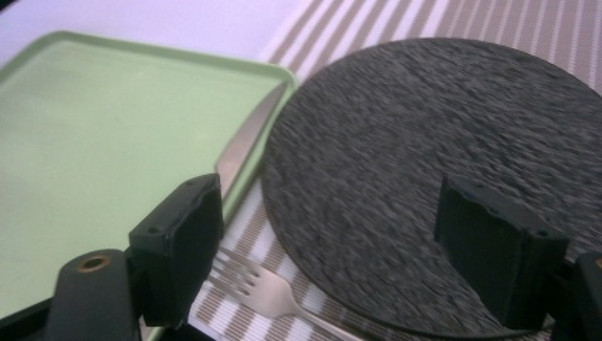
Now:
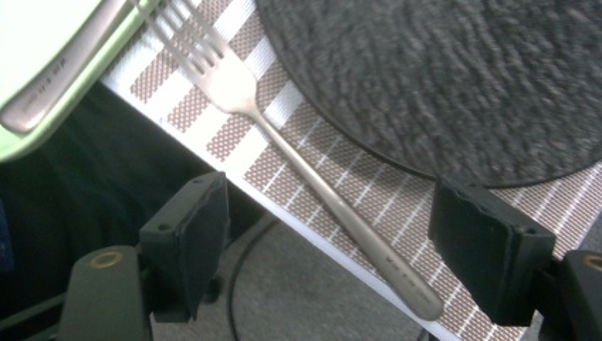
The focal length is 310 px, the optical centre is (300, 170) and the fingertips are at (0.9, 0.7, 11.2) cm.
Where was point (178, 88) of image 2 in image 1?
[228, 310]
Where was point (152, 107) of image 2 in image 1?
[213, 328]
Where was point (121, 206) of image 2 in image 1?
out of view
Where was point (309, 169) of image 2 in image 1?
out of view
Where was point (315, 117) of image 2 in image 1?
[342, 307]
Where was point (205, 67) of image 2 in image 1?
[248, 288]
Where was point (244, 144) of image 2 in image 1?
[293, 335]
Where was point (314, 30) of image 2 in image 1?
[321, 237]
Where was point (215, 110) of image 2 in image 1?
[261, 318]
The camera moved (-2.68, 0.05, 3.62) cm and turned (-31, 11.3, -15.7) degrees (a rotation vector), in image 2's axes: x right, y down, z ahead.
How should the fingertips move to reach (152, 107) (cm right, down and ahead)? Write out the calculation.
Match in image 1: (213, 328)
Lens distortion: small
With the camera's turn undone = (213, 328) rotated by (31, -11.3, 15.7) degrees = (136, 118)
Disparity in x = 136 - 152 = -16 px
Pixels from centre = 136 - 300 = -164 px
Depth = (focal length * move right - pixels from centre * move ahead) / disparity = (310 * (-2.68) - (-164) * 3.62) / (-16) = (-830.8 - (-593.68)) / (-16) = -237.12 / (-16) = 14.8 cm
Right of the camera = (x - centre x) * depth / focal length = (152 - 300) * 14.8 / 310 = -7.1 cm
Down from the camera = (y - centre y) * depth / focal length = (107 - 170) * 14.8 / 310 = -3.0 cm
From the fingertips = (right, down, depth) - fingertips = (-7.1, -3.0, 14.8) - (0.9, 0.7, 11.2) = (-8.0, -3.7, 3.6) cm
Between the fingers? no
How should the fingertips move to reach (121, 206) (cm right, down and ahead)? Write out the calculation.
Match in image 1: out of view, so can't triangulate
Estimated depth ~ 25.1 cm
Right of the camera = (x - centre x) * depth / focal length = (121 - 300) * 25.1 / 310 = -14.5 cm
Down from the camera = (y - centre y) * depth / focal length = (206 - 170) * 25.1 / 310 = 2.9 cm
From the fingertips = (right, down, depth) - fingertips = (-14.5, 2.9, 25.1) - (0.9, 0.7, 11.2) = (-15.4, 2.2, 13.9) cm
Between the fingers? no
